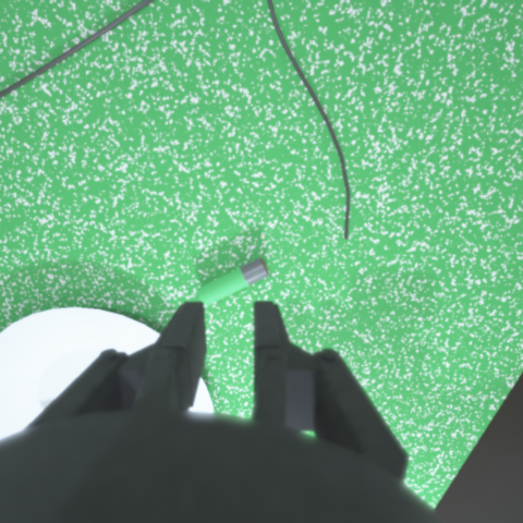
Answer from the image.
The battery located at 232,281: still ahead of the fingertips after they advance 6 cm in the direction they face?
yes
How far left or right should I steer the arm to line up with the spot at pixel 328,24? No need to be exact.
7 cm to the right
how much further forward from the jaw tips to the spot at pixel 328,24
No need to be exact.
17 cm
